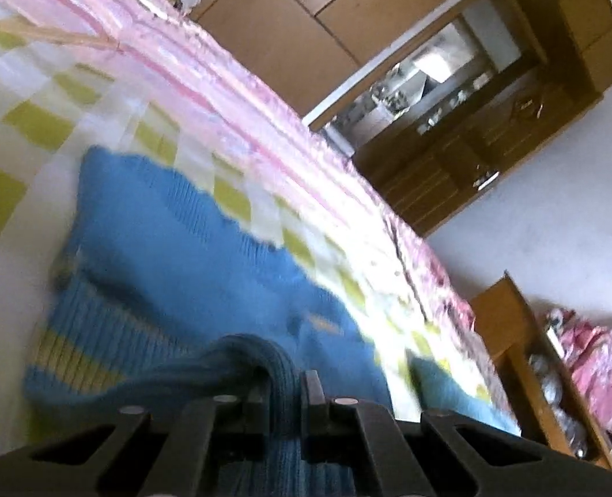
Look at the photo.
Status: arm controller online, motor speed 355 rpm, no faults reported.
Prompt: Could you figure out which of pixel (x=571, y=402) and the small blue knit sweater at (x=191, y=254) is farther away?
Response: pixel (x=571, y=402)

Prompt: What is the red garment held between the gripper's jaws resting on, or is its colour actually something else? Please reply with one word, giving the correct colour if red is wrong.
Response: Blue

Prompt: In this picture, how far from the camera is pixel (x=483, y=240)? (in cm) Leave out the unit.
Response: 262.3

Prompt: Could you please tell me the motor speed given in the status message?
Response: The motor speed is 355 rpm.

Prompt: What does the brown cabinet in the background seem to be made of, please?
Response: Wood, it seems

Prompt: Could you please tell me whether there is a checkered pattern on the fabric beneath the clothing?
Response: Yes, there is.

